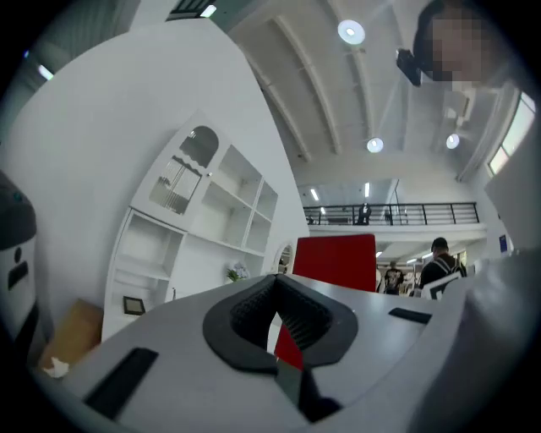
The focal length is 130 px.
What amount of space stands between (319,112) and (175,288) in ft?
17.529

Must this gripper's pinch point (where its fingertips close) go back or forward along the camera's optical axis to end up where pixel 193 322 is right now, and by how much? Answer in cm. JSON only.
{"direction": "back", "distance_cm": 6.5}

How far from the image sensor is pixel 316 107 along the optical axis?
3.347 metres

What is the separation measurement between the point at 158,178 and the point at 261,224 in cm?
93.8

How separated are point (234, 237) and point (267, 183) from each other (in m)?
0.561

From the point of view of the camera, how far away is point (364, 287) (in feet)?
0.555

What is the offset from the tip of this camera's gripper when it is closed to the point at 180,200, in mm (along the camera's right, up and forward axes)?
(-458, 121, 437)

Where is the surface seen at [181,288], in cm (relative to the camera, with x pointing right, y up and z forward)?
(-63.7, -52.1, 70.8)

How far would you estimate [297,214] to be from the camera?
241.9 cm

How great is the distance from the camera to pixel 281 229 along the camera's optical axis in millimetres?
1857

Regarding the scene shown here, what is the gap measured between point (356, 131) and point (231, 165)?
504.1 cm

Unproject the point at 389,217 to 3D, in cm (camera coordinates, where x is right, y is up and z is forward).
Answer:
(446.3, -12.0, 386.2)

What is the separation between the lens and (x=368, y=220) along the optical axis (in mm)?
4306

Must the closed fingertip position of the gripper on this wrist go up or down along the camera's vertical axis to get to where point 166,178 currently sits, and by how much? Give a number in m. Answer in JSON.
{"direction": "up", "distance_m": 0.226}

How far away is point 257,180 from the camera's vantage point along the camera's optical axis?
1.102 m

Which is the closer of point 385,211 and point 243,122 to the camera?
point 243,122

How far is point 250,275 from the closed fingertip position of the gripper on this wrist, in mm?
1115

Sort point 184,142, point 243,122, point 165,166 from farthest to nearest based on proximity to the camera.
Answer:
point 243,122 > point 184,142 > point 165,166

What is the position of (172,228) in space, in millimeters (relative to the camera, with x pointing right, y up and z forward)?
(-473, -67, 517)

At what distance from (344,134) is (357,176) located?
169.2 centimetres

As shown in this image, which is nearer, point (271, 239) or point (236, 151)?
point (236, 151)

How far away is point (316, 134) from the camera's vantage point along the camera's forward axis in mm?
4194

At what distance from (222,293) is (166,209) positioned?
618mm

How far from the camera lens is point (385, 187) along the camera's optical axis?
4352 millimetres

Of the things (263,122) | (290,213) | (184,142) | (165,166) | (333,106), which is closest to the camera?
(165,166)

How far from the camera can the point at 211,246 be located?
941 millimetres

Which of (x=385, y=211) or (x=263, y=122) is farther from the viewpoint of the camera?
(x=385, y=211)
